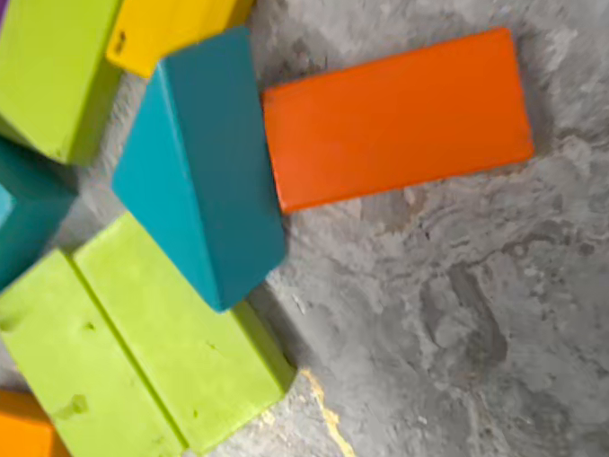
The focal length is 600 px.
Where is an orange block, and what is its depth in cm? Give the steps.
Position in the image: (410, 118)
Endpoints: (268, 148), (522, 91)
Size in the image = √((522 - 268)² + (148 - 91)²) = 260 px
Real size ≈ 6.0 cm
Distance = focal length × real size / size in the image = 600 × 6.0 / 260 = 13.8 cm
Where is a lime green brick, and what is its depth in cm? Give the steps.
Position in the image: (92, 391)
Endpoints: (41, 403), (126, 350)
Size in the image = √((126 - 41)² + (403 - 350)²) = 100 px
Real size ≈ 2.7 cm
Distance = focal length × real size / size in the image = 600 × 2.7 / 100 = 16.2 cm
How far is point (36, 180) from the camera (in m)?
0.164
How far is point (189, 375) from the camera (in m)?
0.154
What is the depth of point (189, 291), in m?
0.153
